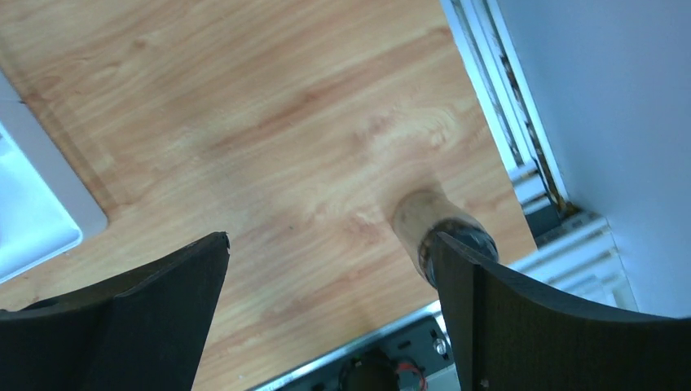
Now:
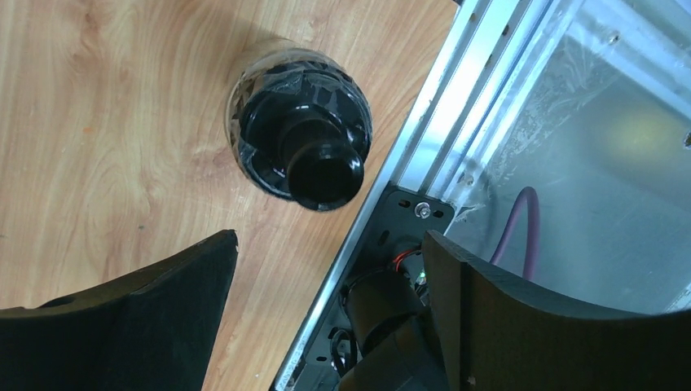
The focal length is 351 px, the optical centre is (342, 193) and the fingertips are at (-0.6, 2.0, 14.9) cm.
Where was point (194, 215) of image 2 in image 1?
[322, 244]
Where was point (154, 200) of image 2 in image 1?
[313, 219]
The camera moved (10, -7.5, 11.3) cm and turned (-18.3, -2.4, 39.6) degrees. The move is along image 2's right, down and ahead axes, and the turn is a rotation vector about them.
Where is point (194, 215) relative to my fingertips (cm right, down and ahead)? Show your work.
Match in image 1: (322, 244)
Lens distortion: small
With the camera's turn undone = (322, 244) rotated by (18.3, 2.4, -39.6) degrees = (335, 136)
Shift in x = 335 - 194 = 141 px
Pixels from centre = 335 - 342 = -7 px
Depth = (focal length * move right - pixels from centre * move ahead) / shift = (351 * 10 - (-7) * 11.3) / 141 = (3510 - (-79.1)) / 141 = 3589.1 / 141 = 25.5 cm
Right of the camera = (x - centre x) * depth / focal length = (194 - 342) * 25.5 / 351 = -10.8 cm
Down from the camera = (y - centre y) * depth / focal length = (215 - 193) * 25.5 / 351 = 1.6 cm
Offset = (right, down, depth) - fingertips = (-10.8, 1.6, 25.5) - (-0.6, 2.0, 14.9) = (-10.2, -0.4, 10.6) cm
Would closing now pinch that exact spot? no
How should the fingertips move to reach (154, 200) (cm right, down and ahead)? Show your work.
Match in image 1: (313, 219)
Lens distortion: small
With the camera's turn undone = (313, 219) rotated by (18.3, 2.4, -39.6) degrees = (312, 122)
Shift in x = 312 - 154 = 158 px
Pixels from centre = 312 - 342 = -30 px
Depth = (focal length * move right - pixels from centre * move ahead) / shift = (351 * 10 - (-30) * 11.3) / 158 = (3510 - (-339)) / 158 = 3849 / 158 = 24.4 cm
Right of the camera = (x - centre x) * depth / focal length = (154 - 342) * 24.4 / 351 = -13.1 cm
Down from the camera = (y - centre y) * depth / focal length = (200 - 193) * 24.4 / 351 = 0.5 cm
Offset = (right, down, depth) - fingertips = (-13.1, 0.5, 24.4) - (-0.6, 2.0, 14.9) = (-12.5, -1.5, 9.5) cm
Would closing now pinch that exact spot? no
